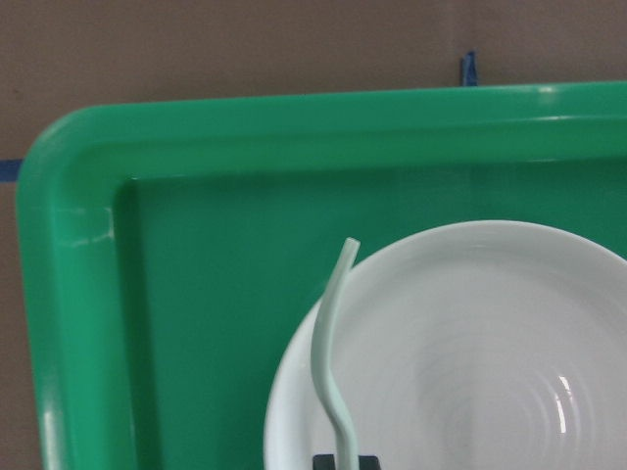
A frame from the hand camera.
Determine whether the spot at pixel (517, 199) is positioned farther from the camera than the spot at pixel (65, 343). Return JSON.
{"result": true}
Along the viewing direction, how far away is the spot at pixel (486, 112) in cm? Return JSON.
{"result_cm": 17.7}
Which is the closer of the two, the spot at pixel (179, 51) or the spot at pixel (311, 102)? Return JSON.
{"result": "spot at pixel (311, 102)"}
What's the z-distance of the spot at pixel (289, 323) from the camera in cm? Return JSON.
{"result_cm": 20.9}
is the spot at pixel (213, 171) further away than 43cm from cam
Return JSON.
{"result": false}
